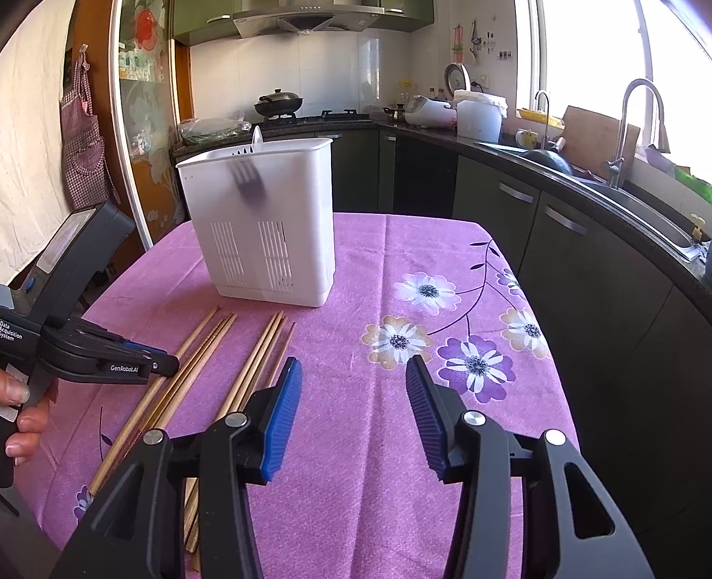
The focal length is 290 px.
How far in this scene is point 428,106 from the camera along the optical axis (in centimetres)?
119.7

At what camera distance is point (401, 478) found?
15.3cm

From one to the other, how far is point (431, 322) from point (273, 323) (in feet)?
0.51

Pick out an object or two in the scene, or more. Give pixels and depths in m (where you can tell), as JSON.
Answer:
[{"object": "table", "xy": [446, 250], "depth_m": 0.384}, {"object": "sink counter", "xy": [608, 185]}]

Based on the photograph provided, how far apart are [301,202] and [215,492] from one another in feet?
0.68

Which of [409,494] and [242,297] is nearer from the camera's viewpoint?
[409,494]

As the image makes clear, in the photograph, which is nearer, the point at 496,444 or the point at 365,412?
the point at 496,444

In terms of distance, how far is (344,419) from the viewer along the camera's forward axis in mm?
191

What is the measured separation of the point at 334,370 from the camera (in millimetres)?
227

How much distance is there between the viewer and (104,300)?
30.4 centimetres

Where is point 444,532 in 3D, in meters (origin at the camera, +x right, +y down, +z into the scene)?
(0.055, 0.146, 0.119)

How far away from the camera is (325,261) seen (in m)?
0.27

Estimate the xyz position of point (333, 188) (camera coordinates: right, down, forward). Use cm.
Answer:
(-14.1, -65.5, 177.2)

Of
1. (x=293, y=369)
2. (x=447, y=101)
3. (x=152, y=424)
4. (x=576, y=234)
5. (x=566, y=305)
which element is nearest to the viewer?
(x=293, y=369)

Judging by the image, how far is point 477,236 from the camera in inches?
16.70

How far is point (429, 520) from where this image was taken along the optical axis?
5.01 inches

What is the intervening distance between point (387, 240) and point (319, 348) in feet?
0.72

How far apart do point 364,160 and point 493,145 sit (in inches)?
38.48
